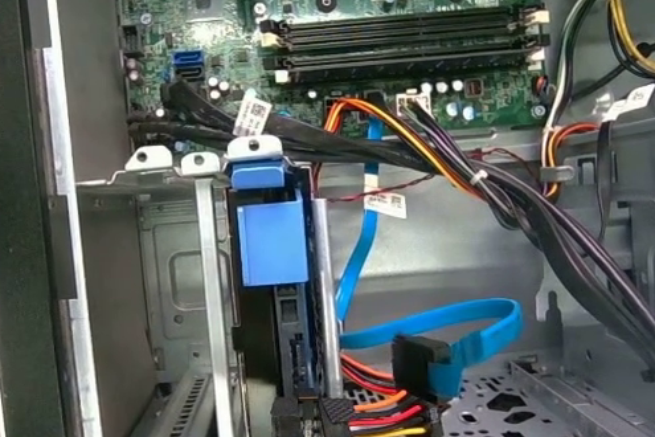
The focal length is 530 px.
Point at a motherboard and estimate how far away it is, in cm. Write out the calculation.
Pixel: (301, 3)
Edge pixels: (119, 12), (544, 12)
Apparent size = 544 - 119 = 425 px
Actual size: about 24.0 cm
Distance = focal length * actual size / apparent size = 530 * 24.0 / 425 = 29.9 cm
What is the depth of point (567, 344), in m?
0.312
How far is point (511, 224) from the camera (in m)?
0.254
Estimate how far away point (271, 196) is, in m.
0.173
